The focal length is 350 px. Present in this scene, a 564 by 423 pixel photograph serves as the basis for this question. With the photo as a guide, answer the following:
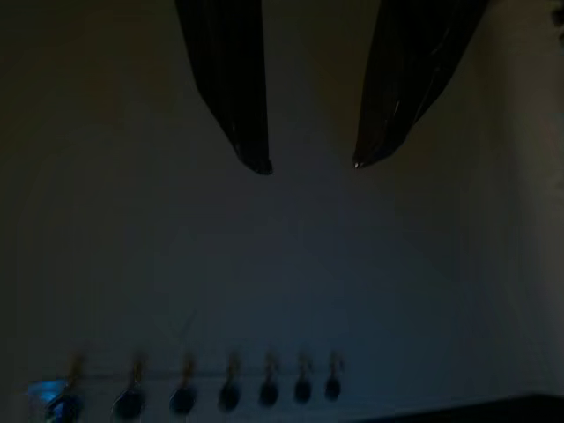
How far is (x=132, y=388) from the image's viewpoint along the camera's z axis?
28.8 cm

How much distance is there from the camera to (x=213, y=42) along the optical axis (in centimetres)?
6.9

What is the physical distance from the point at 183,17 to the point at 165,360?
0.298m

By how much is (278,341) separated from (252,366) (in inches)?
1.40

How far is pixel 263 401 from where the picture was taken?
33.8cm

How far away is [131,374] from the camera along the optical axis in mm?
289

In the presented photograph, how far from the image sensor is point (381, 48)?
0.269ft

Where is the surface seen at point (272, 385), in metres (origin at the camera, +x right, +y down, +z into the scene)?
(-0.010, 0.168, 0.347)

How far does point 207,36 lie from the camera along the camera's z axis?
0.226ft

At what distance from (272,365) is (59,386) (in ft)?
0.605

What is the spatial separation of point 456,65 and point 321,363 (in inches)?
14.21

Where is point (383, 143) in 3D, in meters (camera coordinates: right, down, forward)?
(0.027, -0.020, 0.092)

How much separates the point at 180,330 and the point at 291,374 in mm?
126

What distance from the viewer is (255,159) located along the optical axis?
9.6 centimetres

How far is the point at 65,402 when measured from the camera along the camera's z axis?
0.858 feet

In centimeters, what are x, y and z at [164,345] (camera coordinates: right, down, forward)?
(-10.4, 11.2, 30.6)

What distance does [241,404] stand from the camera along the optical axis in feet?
1.072

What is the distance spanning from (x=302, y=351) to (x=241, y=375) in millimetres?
72
